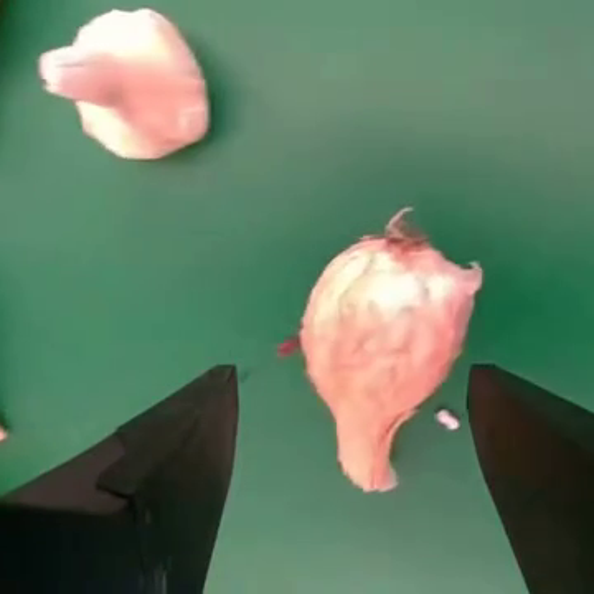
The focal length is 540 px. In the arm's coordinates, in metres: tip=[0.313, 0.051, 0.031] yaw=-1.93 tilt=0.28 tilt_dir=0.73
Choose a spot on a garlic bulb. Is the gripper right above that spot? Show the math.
Garlic bulb: pixel (393, 296)
Going straight down, the gripper lands at: (362, 376)
Error right in the image ≈ 0.006 m
Error up in the image ≈ 0.018 m
Image right, in the arm's axes = (cos(yaw), sin(yaw)) = (cos(-1.93), sin(-1.93)) = (-0.352, -0.936)
Image up, in the arm's axes = (-sin(yaw), cos(yaw)) = (0.936, -0.352)
Move = error right · image right + error up · image up = 0.006 · (-0.352, -0.936) + 0.018 · (0.936, -0.352) = (0.015, -0.012) m
Target = tip + move = (0.313, 0.051) + (0.015, -0.012) = (0.328, 0.039) m
Distance to move = √(0.015² + (-0.012)²) = 0.019 m
Lined up (within 0.02 m)? 0.019 < 0.02, so yes
